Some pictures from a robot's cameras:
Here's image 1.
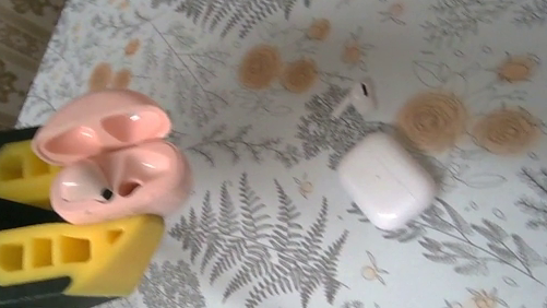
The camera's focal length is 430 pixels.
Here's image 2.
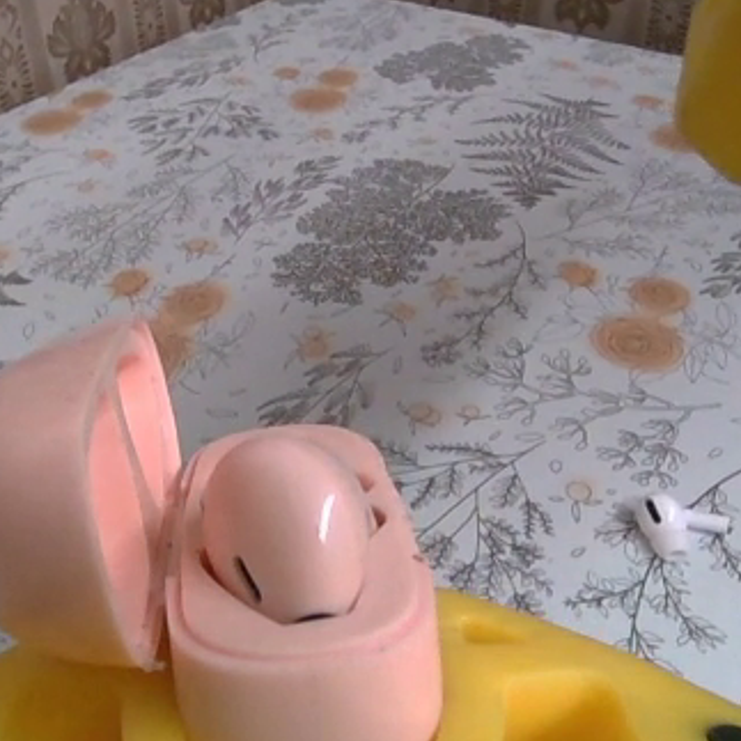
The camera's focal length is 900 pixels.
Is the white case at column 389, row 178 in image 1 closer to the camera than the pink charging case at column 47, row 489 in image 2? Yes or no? No
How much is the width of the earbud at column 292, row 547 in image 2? 1.3 centimeters
